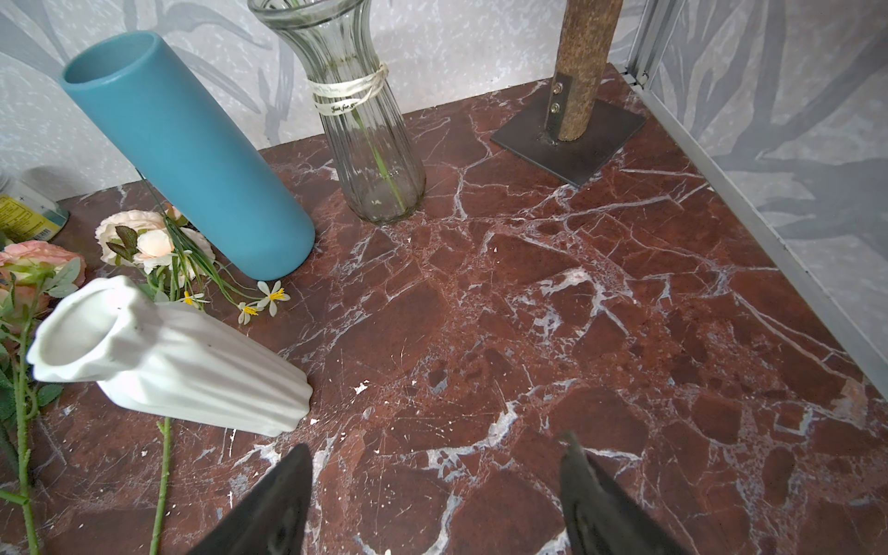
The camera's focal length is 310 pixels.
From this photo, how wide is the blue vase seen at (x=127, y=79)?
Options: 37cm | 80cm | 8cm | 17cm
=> 8cm
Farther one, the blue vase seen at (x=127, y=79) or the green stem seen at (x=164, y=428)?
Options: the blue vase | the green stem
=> the green stem
